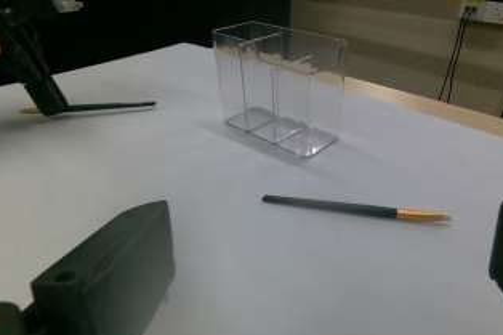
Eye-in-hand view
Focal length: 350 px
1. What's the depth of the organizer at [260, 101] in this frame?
Roughly 34.4 centimeters.
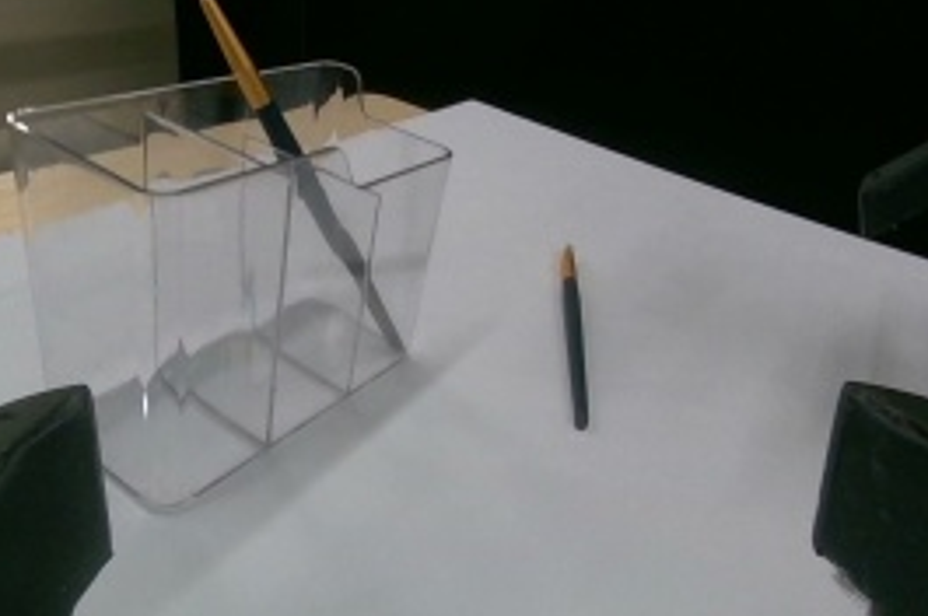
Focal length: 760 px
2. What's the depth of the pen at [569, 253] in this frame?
Roughly 39.2 centimeters.
